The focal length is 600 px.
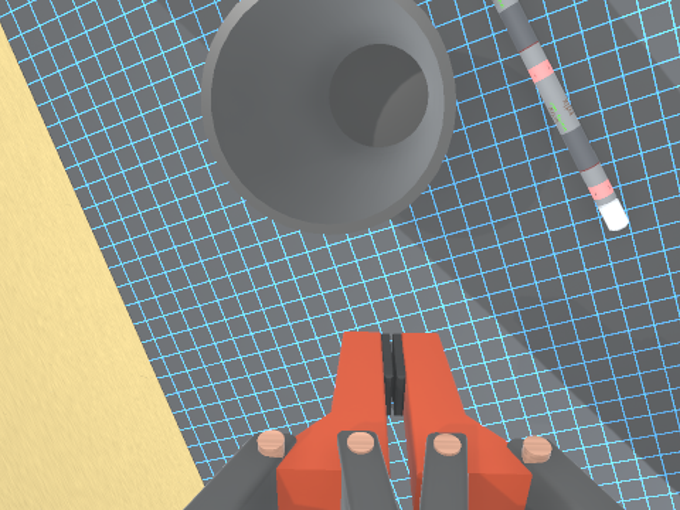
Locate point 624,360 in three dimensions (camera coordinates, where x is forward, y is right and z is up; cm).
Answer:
(26.8, 12.7, -4.7)

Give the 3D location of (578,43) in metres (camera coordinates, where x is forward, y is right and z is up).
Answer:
(0.237, 0.094, 0.083)

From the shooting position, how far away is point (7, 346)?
4.157 feet

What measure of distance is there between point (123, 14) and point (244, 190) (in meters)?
0.15

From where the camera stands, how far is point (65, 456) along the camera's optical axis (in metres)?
1.32

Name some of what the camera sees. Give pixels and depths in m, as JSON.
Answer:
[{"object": "pen", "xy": [561, 112], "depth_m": 0.238}, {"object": "cup", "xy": [327, 109], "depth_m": 0.256}]

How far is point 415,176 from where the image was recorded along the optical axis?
16.8 centimetres

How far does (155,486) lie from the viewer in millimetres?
1292

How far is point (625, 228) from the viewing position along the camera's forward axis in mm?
253

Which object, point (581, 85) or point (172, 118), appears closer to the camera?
point (581, 85)

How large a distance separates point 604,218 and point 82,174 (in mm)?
242

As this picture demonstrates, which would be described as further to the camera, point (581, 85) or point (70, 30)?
point (70, 30)

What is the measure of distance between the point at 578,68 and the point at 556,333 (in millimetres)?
114

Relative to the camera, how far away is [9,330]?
1.25 meters

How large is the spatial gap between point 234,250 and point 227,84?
13.0 centimetres

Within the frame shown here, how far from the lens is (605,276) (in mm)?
260

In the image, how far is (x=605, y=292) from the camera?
262 mm
